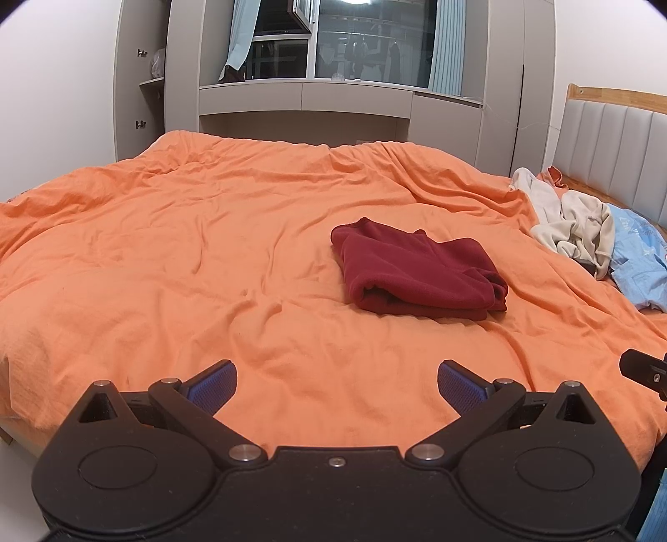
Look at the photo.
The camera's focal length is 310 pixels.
Farther one, the point at [489, 126] or the point at [371, 69]? point at [371, 69]
Estimate the distance from the camera to the point at [284, 84]. In cm, please. Number only. 162
Please report the distance between the lens and the point at [397, 224]. In cm, please. Number only. 73
